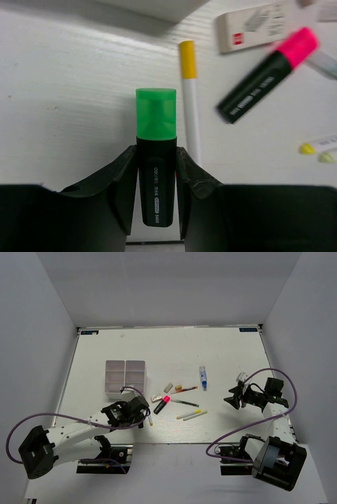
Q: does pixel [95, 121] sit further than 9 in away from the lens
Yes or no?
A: No
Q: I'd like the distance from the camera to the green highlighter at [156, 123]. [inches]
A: Approx. 4.8 in
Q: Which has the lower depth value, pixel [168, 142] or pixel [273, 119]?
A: Pixel [168, 142]
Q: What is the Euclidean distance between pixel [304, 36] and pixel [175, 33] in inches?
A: Approx. 4.5 in
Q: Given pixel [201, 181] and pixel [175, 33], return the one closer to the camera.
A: Pixel [201, 181]
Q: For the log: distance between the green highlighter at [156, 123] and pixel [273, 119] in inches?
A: Approx. 5.8 in
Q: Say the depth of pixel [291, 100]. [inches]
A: Approx. 8.2 in
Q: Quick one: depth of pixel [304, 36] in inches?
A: Approx. 7.1 in
